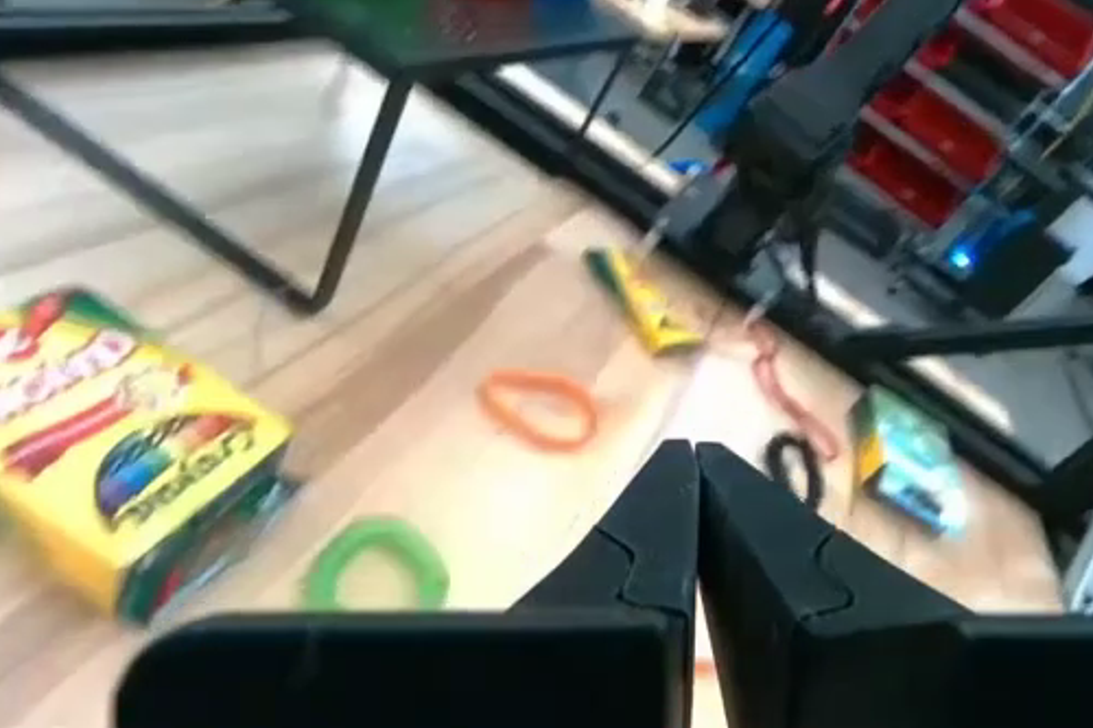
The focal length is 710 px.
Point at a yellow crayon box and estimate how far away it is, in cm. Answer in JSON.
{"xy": [112, 447], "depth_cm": 21.9}
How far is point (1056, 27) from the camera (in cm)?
337.8
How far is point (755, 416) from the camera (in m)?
0.485
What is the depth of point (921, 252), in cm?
383.3
